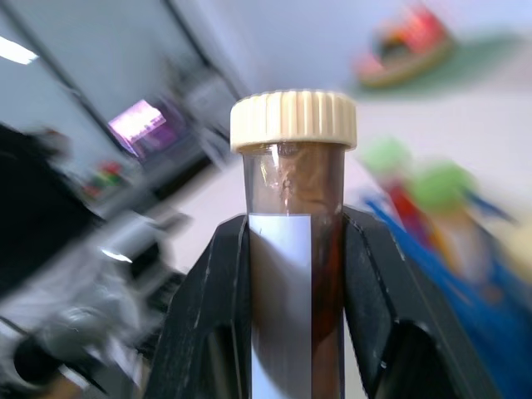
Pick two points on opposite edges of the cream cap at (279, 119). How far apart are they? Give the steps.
Physical span ≈ 3.1 cm
Edge pixels: (231, 121), (355, 118)
Span in the image = √((355 - 231)² + (121 - 118)²) = 124 px
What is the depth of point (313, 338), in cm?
7.8
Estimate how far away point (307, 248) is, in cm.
7.6
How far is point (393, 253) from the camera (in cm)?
6.8
